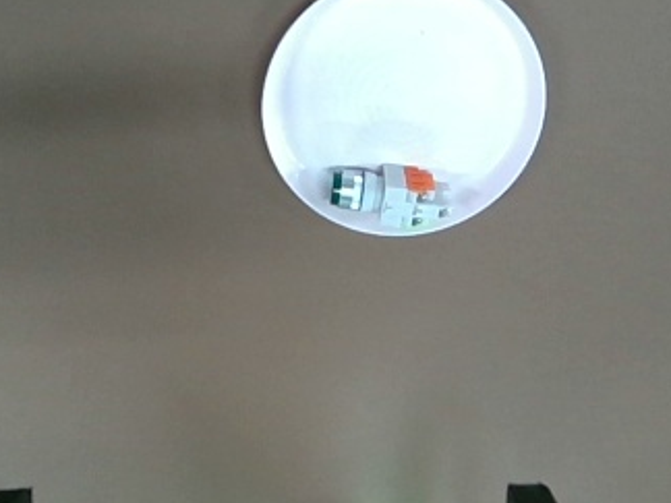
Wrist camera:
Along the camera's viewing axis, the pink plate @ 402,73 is 522 mm out.
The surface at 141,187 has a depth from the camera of 561 mm.
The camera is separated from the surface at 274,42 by 512 mm.
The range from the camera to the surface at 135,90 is 524 mm.
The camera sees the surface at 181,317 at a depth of 618 mm.
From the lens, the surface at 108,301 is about 608 mm away.
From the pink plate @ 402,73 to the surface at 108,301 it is 279 mm.
